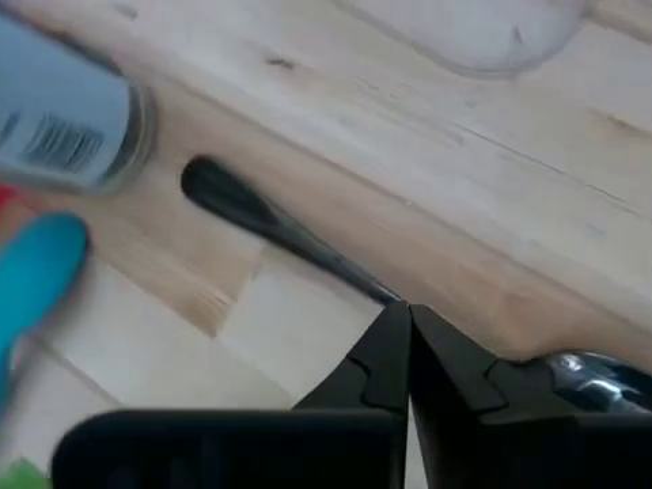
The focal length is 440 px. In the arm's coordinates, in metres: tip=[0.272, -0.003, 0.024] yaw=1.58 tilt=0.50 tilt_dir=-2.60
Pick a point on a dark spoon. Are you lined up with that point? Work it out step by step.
Dark spoon: at (273, 223)
Spot straight below the gripper: (431, 308)
Gap right in the image ≈ -0.057 m
Gap up in the image ≈ 0.031 m
Image right, in the arm's axes = (cos(yaw), sin(yaw)) = (cos(1.58), sin(1.58)) = (-0.009, 1.000)
Image up, in the arm's axes = (-sin(yaw), cos(yaw)) = (-1.000, -0.009)
Move = gap right × image right + gap up × image up = -0.057 × (-0.009, 1.000) + 0.031 × (-1.000, -0.009) = (-0.030, -0.057) m
Target = tip + move = (0.272, -0.003) + (-0.030, -0.057) = (0.242, -0.060) m
Distance to move = √((-0.030)² + (-0.057)²) = 0.064 m
Lined up (within 0.02 m)? 0.064 ≥ 0.02, so no
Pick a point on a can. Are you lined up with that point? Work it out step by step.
Can: at (27, 116)
Spot straight below the gripper: (431, 308)
Gap right in the image ≈ -0.108 m
Gap up in the image ≈ 0.057 m
Image right, in the arm's axes = (cos(yaw), sin(yaw)) = (cos(1.58), sin(1.58)) = (-0.009, 1.000)
Image up, in the arm's axes = (-sin(yaw), cos(yaw)) = (-1.000, -0.009)
Move = gap right × image right + gap up × image up = -0.108 × (-0.009, 1.000) + 0.057 × (-1.000, -0.009) = (-0.056, -0.109) m
Target = tip + move = (0.272, -0.003) + (-0.056, -0.109) = (0.216, -0.112) m
Distance to move = √((-0.056)² + (-0.109)²) = 0.123 m
Lined up (within 0.02 m)? 0.123 ≥ 0.02, so no
